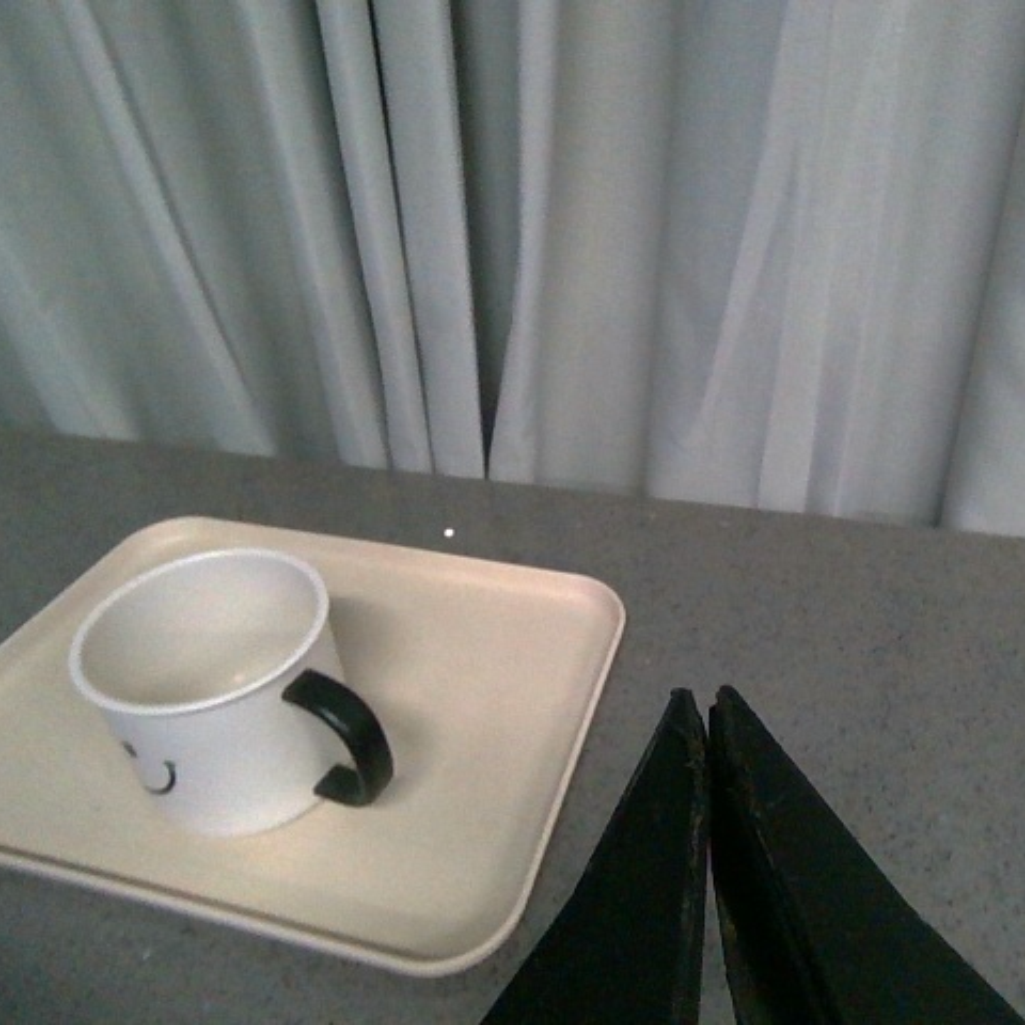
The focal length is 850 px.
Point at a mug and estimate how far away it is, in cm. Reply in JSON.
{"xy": [206, 660], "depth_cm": 38.1}
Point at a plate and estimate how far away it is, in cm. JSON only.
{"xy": [477, 656], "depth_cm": 44.5}
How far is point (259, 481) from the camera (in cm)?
59.2
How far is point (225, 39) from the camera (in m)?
0.447
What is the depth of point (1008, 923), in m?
0.322
